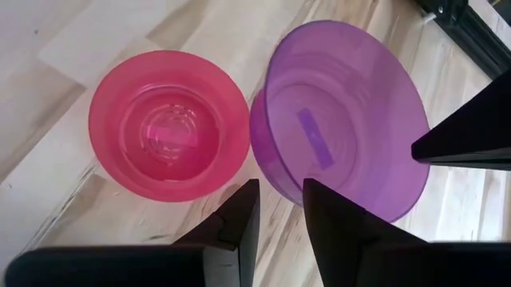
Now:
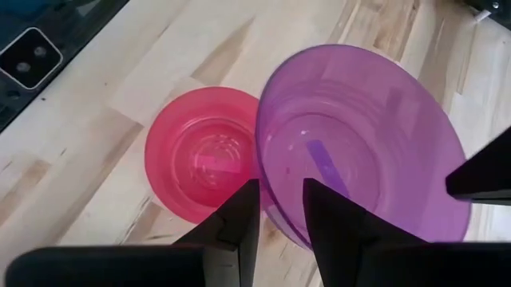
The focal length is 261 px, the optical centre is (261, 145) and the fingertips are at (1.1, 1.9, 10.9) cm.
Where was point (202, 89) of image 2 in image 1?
[163, 52]
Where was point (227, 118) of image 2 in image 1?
[187, 87]
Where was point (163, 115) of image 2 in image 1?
[114, 74]
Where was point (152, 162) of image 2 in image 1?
[97, 127]
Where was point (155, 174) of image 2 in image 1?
[100, 142]
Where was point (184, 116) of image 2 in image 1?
[140, 79]
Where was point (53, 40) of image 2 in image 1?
out of view
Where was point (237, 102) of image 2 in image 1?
[200, 71]
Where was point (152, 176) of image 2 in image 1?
[97, 144]
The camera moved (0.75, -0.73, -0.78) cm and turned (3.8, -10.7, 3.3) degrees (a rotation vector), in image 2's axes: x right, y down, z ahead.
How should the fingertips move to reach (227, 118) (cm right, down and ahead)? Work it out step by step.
In image 1: (187, 87)
Lens distortion: small
With the camera's turn undone = (187, 87) rotated by (-3.8, 10.7, -3.3) degrees = (236, 109)
Disparity in x = 236 - 227 = 9 px, too small to triangulate
Depth ≈ 26.3 cm
Right of the camera = (x - centre x) * depth / focal length = (227 - 261) * 26.3 / 261 = -3.4 cm
Down from the camera = (y - centre y) * depth / focal length = (118 - 145) * 26.3 / 261 = -2.7 cm
From the fingertips = (right, down, depth) - fingertips = (-3.4, -2.7, 26.3) - (1.1, 1.9, 10.9) = (-4.5, -4.6, 15.4) cm
Is that point where the fingertips would close? no
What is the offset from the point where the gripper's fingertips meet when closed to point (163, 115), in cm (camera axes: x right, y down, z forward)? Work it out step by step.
In image 1: (114, 74)
Lens distortion: small
With the camera's turn undone = (114, 74) rotated by (-3.8, 10.7, -3.3) degrees = (171, 104)
Disparity in y = 104 - 115 = -11 px
Pixels from centre = 104 - 145 = -41 px
Depth = (focal length * move down - pixels from centre * move ahead) / disparity = (261 * (-0.73) - (-41) * (-0.78)) / (-11) = (-190.53 - 31.98) / (-11) = -222.51 / (-11) = 20.2 cm
Right of the camera = (x - centre x) * depth / focal length = (163 - 261) * 20.2 / 261 = -7.6 cm
Down from the camera = (y - centre y) * depth / focal length = (115 - 145) * 20.2 / 261 = -2.3 cm
From the fingertips = (right, down, depth) - fingertips = (-7.6, -2.3, 20.2) - (1.1, 1.9, 10.9) = (-8.7, -4.2, 9.3) cm
Is that point where the fingertips would close? no
